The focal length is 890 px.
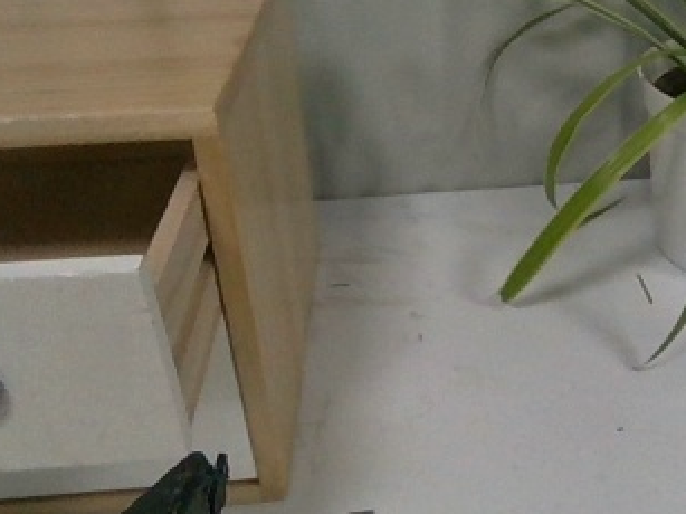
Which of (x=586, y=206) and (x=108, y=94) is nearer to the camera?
(x=108, y=94)

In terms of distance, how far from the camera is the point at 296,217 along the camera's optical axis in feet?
1.813

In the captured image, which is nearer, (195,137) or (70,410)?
(70,410)

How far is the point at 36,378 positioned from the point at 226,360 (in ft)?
0.400

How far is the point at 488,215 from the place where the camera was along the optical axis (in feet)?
2.338

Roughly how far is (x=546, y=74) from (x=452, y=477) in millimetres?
351

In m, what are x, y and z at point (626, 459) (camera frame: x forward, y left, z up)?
(0.461, -0.152, -0.109)

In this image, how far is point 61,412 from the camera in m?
0.309

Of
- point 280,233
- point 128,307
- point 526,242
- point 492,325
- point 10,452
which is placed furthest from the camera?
point 526,242

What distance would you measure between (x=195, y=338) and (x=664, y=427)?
0.908 ft

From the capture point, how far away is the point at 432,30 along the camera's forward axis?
66.4 cm

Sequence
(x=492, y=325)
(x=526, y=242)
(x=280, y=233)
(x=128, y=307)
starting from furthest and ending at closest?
1. (x=526, y=242)
2. (x=492, y=325)
3. (x=280, y=233)
4. (x=128, y=307)

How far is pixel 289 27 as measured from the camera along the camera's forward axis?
0.573 meters

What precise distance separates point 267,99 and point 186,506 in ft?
1.306

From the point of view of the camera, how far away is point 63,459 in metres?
0.321

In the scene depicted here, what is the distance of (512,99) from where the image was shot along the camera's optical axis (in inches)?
27.39

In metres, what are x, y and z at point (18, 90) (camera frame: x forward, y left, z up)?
(0.386, 0.131, 0.068)

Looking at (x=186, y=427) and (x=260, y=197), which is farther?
(x=260, y=197)

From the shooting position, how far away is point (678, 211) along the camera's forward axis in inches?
23.35

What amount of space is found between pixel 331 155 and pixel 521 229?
0.165 metres

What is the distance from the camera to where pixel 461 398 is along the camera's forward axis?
520 mm

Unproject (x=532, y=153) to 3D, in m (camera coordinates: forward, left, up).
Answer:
(0.724, -0.157, 0.086)

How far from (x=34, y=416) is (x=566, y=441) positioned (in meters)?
0.284
